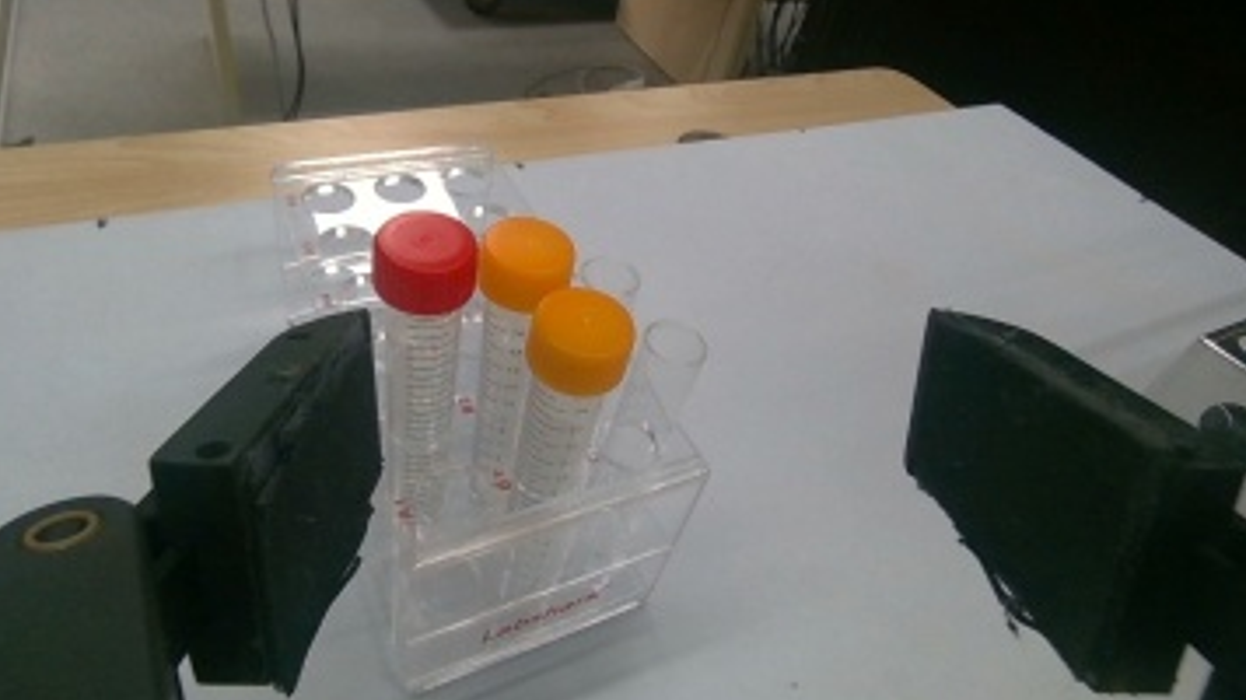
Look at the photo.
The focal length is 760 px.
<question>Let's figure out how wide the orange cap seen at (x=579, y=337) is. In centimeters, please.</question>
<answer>2</answer>
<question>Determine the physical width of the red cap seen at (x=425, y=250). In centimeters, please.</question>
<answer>2</answer>
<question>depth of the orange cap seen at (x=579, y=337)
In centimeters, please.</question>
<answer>15</answer>
